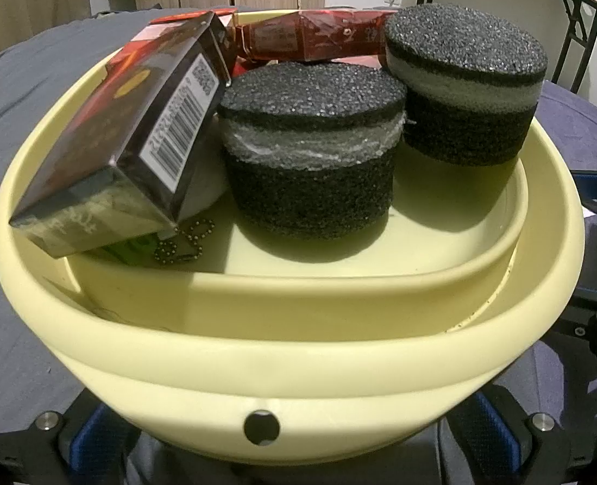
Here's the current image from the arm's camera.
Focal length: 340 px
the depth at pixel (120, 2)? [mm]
1255 mm

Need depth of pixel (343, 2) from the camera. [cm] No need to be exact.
151 cm

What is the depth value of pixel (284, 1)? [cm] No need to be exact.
129 cm

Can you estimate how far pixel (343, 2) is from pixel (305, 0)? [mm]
337 mm

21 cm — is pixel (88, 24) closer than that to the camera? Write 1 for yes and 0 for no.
0

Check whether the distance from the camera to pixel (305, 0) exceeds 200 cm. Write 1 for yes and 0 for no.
0

